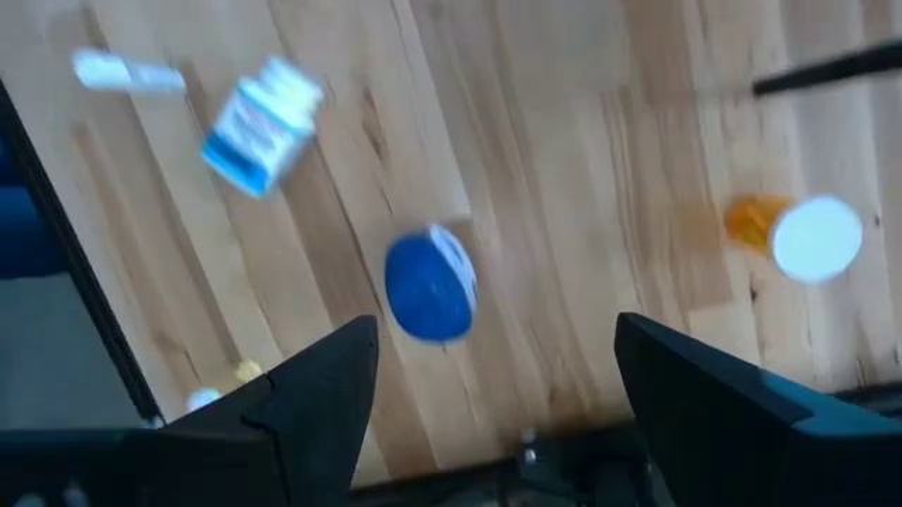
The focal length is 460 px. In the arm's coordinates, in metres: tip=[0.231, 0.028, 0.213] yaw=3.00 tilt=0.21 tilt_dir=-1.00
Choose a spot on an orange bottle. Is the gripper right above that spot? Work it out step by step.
Orange bottle: at (794, 231)
Going straight down, the gripper lands at: (519, 217)
Gap right in the picture ~ 0.151 m
Gap up in the picture ~ 0.002 m
Picture right, in the arm's axes = (cos(yaw), sin(yaw)) = (cos(3.00), sin(3.00)) = (-0.990, 0.141)
Picture up, in the arm's axes = (-sin(yaw), cos(yaw)) = (-0.141, -0.990)
Move = gap right * picture right + gap up * picture up = 0.151 * (-0.990, 0.141) + 0.002 * (-0.141, -0.990) = (-0.150, 0.019) m
Target = tip + move = (0.231, 0.028) + (-0.150, 0.019) = (0.081, 0.047) m
Length of the move = sqrt((-0.150)**2 + 0.019**2) = 0.151 m
Lined up (within 0.02 m)? 0.151 >= 0.02, so no
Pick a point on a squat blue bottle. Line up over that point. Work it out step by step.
Squat blue bottle: at (431, 286)
Going straight down, the gripper lands at: (519, 217)
Gap right in the picture ~ -0.046 m
Gap up in the picture ~ -0.028 m
Picture right, in the arm's axes = (cos(yaw), sin(yaw)) = (cos(3.00), sin(3.00)) = (-0.990, 0.141)
Picture up, in the arm's axes = (-sin(yaw), cos(yaw)) = (-0.141, -0.990)
Move = gap right * picture right + gap up * picture up = -0.046 * (-0.990, 0.141) + (-0.028) * (-0.141, -0.990) = (0.049, 0.021) m
Target = tip + move = (0.231, 0.028) + (0.049, 0.021) = (0.280, 0.049) m
Length of the move = sqrt(0.049**2 + 0.021**2) = 0.053 m
Lined up before the move (within 0.02 m)? 0.053 >= 0.02, so no
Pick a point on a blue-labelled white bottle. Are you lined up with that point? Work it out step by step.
Blue-labelled white bottle: at (261, 123)
Going straight down, the gripper lands at: (519, 217)
Gap right in the picture ~ -0.167 m
Gap up in the picture ~ 0.064 m
Picture right, in the arm's axes = (cos(yaw), sin(yaw)) = (cos(3.00), sin(3.00)) = (-0.990, 0.141)
Picture up, in the arm's axes = (-sin(yaw), cos(yaw)) = (-0.141, -0.990)
Move = gap right * picture right + gap up * picture up = -0.167 * (-0.990, 0.141) + 0.064 * (-0.141, -0.990) = (0.156, -0.087) m
Target = tip + move = (0.231, 0.028) + (0.156, -0.087) = (0.387, -0.059) m
Length of the move = sqrt(0.156**2 + (-0.087)**2) = 0.179 m
Lined up (within 0.02 m)? 0.179 >= 0.02, so no
